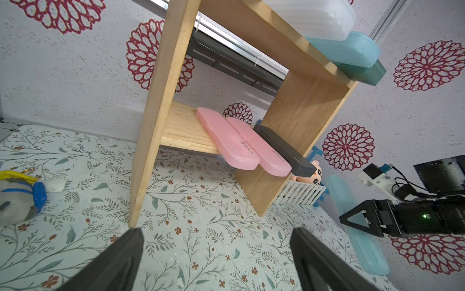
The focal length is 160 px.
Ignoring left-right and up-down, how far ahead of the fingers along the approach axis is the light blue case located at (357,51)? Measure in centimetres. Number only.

18.8

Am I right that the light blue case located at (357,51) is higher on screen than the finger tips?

yes

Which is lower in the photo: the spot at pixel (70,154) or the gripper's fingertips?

the gripper's fingertips

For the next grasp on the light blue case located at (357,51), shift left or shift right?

right

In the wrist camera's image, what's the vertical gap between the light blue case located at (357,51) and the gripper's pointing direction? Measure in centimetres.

9.4 up

